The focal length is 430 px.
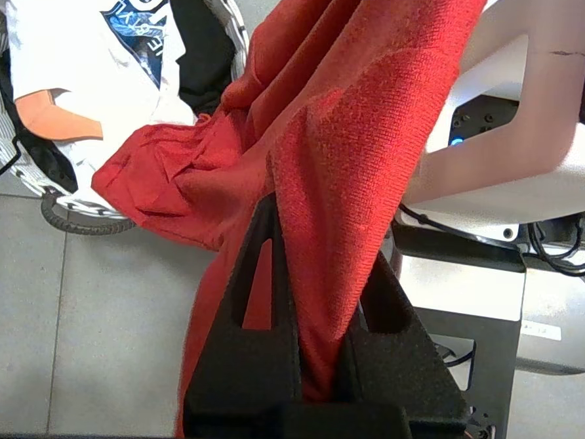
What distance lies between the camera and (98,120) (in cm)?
54.9

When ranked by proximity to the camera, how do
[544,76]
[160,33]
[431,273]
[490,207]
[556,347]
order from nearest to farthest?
[544,76] → [490,207] → [431,273] → [160,33] → [556,347]

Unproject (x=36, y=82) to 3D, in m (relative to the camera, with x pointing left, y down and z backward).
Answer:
(0.328, -0.176, -0.524)

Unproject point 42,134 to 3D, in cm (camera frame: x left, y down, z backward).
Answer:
(32.5, -11.1, -53.2)

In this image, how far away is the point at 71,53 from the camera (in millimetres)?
532

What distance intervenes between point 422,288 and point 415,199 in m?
0.098

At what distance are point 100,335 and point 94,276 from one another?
0.397ft

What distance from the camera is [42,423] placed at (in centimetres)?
82.4

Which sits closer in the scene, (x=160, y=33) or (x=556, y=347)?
(x=160, y=33)

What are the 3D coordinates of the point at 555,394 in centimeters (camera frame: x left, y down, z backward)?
(-55.1, 36.9, -92.1)

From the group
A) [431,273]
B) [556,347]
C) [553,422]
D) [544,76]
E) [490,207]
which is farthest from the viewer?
[553,422]

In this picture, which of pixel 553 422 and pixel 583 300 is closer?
pixel 583 300

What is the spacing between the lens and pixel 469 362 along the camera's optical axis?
474 millimetres

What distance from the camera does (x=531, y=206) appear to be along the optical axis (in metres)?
0.344

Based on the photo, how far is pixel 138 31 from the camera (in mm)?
538

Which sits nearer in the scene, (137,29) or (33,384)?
(137,29)

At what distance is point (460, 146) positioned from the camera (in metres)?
0.354

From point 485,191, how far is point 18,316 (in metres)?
0.893

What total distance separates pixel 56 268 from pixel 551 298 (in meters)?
0.922

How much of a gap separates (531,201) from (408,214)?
0.147 meters

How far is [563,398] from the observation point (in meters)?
0.923

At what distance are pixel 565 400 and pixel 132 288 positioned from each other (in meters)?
0.938

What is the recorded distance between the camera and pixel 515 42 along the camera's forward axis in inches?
11.93
